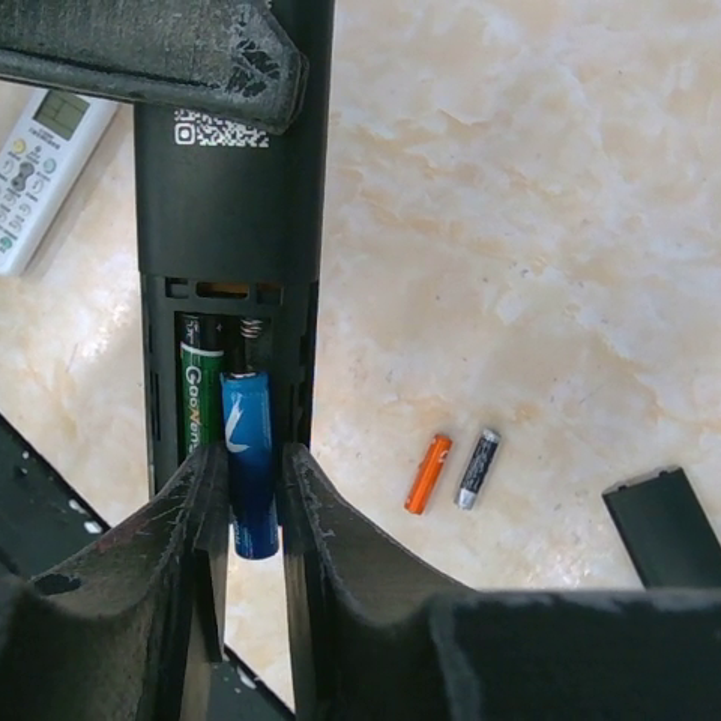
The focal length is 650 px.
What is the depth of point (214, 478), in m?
0.116
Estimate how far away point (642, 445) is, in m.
0.322
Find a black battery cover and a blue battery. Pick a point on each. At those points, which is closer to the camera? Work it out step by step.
Black battery cover: at (670, 526), depth ≈ 31.2 cm
Blue battery: at (245, 452), depth ≈ 13.8 cm
Compare the depths: 13.8 < 31.2
Answer: blue battery
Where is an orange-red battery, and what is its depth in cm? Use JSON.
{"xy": [427, 473], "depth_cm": 34.0}
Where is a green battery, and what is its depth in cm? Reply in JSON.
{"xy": [197, 394], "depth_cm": 14.3}
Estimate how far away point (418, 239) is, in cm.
35.2
